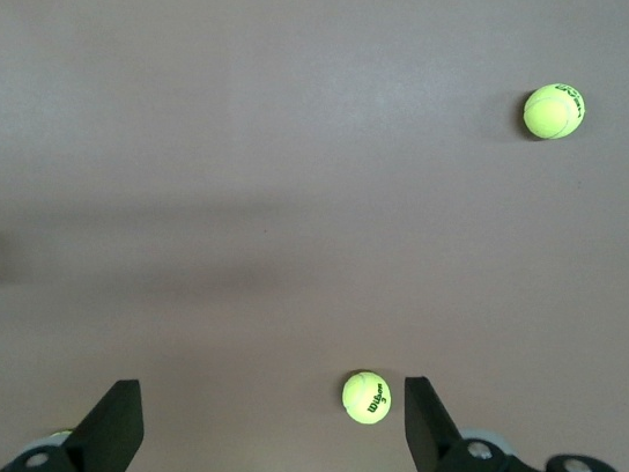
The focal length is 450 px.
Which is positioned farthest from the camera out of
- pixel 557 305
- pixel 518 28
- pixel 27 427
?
pixel 27 427

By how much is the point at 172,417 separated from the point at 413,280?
1.382 ft

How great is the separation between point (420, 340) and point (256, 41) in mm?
476

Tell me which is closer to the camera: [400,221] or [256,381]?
[400,221]

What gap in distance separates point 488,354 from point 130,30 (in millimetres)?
674

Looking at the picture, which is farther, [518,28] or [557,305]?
[557,305]

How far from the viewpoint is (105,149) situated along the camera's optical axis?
0.60 metres

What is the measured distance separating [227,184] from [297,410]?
1.169 ft

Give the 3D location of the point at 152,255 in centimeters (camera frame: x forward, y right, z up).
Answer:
(63.4, -23.2, -2.7)

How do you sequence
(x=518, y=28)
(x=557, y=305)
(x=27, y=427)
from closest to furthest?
(x=518, y=28)
(x=557, y=305)
(x=27, y=427)

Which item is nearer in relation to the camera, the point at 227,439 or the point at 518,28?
the point at 518,28

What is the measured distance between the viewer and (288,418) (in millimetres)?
690

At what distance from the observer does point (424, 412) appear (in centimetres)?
12.8

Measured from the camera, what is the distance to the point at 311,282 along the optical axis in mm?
643

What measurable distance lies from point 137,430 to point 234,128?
495mm

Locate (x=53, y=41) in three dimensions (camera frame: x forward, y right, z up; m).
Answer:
(0.571, -0.346, 0.258)

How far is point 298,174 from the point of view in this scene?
61.0 centimetres

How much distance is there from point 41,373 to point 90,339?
0.327 feet

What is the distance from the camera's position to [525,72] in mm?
581

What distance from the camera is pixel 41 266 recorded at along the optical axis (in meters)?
0.64

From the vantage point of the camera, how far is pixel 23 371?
67.3 cm

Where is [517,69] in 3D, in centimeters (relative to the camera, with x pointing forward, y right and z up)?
(58.1, 26.5, 21.7)

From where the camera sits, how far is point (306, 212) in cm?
62.2
